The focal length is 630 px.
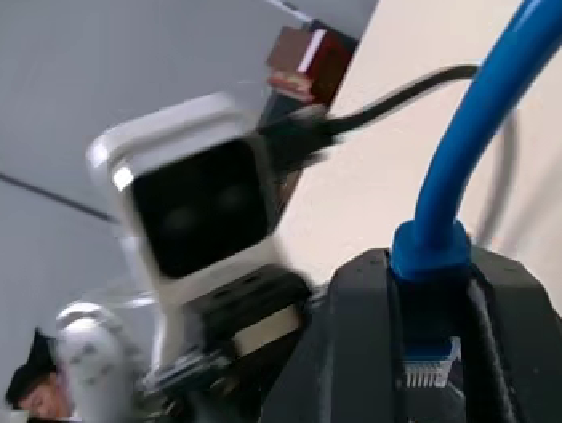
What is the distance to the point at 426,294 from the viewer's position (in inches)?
3.38

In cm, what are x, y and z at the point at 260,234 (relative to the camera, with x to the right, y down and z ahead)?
(-0.6, 0.7, 19.8)

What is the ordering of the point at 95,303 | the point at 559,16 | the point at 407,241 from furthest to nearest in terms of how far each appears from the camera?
the point at 95,303 → the point at 407,241 → the point at 559,16

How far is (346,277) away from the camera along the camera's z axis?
81 mm

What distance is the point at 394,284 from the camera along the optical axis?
0.263 feet

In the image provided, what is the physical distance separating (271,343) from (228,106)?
7.2cm

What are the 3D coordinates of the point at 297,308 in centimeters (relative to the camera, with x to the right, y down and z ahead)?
(0.5, 2.9, 19.1)

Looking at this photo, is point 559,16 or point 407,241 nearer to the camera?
point 559,16

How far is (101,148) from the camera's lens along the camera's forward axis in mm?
192

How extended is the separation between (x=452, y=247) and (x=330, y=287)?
1.7cm

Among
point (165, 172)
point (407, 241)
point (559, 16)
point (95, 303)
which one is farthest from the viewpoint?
point (95, 303)

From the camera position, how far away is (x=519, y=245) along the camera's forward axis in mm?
280

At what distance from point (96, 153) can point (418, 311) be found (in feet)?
0.447

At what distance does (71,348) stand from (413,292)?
9.41 inches

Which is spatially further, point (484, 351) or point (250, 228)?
point (250, 228)

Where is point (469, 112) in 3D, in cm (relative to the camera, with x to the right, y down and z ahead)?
(2.0, -1.1, 6.6)

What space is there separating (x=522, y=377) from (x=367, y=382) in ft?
0.053

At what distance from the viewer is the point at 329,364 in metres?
0.067

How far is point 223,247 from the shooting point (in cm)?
19.3

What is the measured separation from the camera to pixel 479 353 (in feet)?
0.242

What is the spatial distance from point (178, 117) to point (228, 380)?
0.256 ft

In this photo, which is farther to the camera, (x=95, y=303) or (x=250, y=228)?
(x=95, y=303)

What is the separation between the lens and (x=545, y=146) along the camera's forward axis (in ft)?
0.948
